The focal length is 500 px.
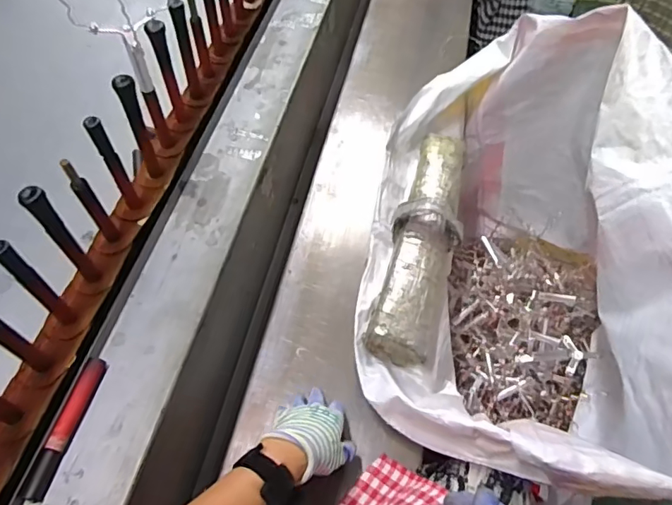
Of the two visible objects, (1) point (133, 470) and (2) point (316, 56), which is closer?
(1) point (133, 470)

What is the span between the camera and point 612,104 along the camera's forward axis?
2.462 ft

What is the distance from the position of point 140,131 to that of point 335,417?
1.319ft

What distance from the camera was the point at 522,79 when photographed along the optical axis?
90.7 centimetres

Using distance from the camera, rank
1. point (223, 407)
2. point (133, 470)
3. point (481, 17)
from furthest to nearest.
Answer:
point (481, 17) > point (223, 407) > point (133, 470)

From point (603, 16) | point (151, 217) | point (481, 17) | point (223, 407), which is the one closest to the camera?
point (151, 217)

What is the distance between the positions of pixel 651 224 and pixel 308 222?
49.2 cm

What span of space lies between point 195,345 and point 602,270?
57.9 cm

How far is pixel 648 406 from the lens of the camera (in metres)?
0.641

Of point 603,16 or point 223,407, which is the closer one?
point 223,407

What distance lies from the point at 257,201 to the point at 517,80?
1.860ft

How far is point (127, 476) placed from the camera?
465 mm

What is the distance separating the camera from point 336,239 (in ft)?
2.689

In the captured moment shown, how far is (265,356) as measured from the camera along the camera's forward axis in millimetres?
709

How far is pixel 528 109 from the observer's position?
1.007 meters

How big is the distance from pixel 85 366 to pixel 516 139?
3.089 ft

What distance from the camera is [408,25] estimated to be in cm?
114.7

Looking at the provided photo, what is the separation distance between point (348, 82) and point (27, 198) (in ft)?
2.419

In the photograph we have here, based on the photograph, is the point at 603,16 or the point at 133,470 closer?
the point at 133,470

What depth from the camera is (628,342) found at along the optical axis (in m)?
0.673

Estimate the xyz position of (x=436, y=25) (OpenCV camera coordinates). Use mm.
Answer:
(234, -529, 1141)

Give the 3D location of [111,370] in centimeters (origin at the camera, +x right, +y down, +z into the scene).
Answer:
(-23.4, 12.2, 51.9)

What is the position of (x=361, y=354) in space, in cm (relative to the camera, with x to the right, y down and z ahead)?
(3.6, 14.2, 69.4)
